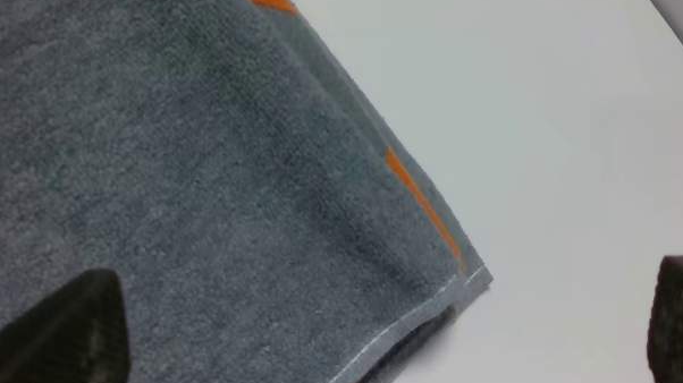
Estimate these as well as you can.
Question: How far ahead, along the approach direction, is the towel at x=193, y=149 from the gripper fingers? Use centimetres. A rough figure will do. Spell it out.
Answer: Ten centimetres

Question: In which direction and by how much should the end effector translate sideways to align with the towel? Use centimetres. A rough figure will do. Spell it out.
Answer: Five centimetres to the left

